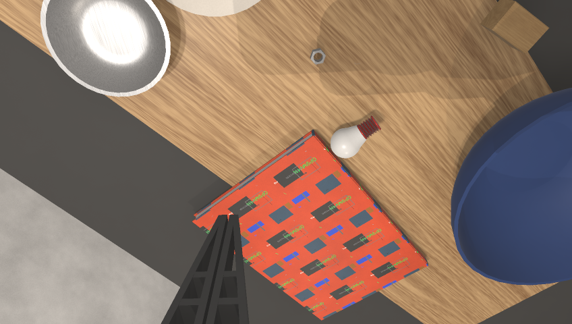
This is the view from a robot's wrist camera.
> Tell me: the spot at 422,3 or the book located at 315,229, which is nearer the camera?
The spot at 422,3.
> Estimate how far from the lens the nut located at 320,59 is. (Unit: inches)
10.6 inches.
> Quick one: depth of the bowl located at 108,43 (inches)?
10.0 inches.
